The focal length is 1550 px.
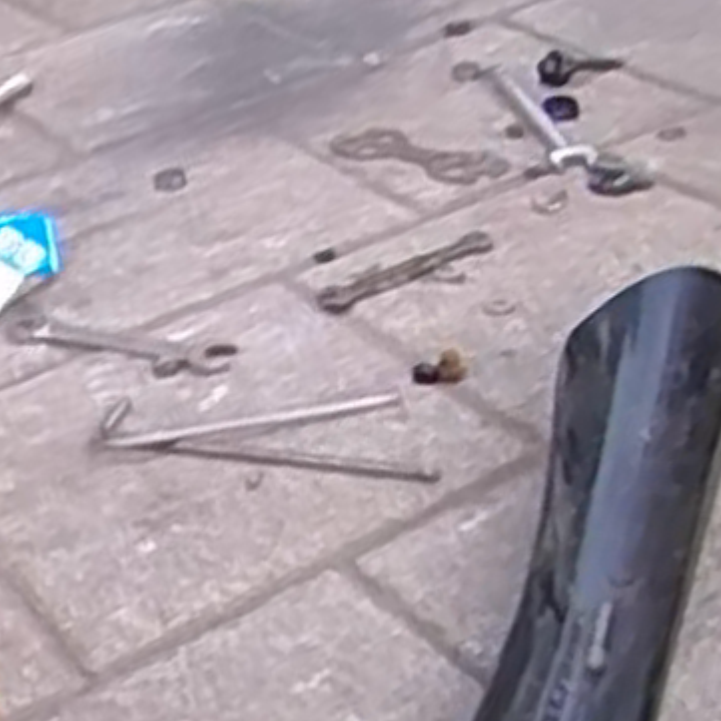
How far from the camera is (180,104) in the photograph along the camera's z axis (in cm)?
117.5

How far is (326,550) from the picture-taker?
69.8cm

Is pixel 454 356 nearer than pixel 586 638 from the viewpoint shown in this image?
No

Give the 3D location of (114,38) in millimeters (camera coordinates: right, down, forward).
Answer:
(-203, -265, 1281)

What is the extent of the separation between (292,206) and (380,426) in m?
0.278

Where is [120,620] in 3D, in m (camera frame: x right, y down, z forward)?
(-0.104, 0.113, 0.668)

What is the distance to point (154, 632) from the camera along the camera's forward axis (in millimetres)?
663

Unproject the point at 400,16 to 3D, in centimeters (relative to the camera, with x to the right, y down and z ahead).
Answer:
(3.2, -27.8, 127.5)

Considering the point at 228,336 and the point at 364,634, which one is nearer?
the point at 364,634

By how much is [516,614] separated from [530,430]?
6.21 inches

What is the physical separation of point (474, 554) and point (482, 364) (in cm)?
15.7

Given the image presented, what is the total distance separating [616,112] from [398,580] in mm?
516

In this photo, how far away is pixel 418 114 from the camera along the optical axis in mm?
1112

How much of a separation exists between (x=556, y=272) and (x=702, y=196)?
11.5cm

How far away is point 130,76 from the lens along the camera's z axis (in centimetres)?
123.2

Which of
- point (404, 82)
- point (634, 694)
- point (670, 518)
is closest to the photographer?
point (634, 694)

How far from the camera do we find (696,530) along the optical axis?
2.158ft

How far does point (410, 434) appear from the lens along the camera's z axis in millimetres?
762

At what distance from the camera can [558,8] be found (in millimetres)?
1267

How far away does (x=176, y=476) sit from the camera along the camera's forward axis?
75.4 cm

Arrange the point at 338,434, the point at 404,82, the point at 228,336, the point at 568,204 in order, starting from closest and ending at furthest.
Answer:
the point at 338,434 < the point at 228,336 < the point at 568,204 < the point at 404,82

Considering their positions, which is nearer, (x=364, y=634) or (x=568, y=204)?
(x=364, y=634)

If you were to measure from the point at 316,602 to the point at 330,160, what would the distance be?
0.449 meters
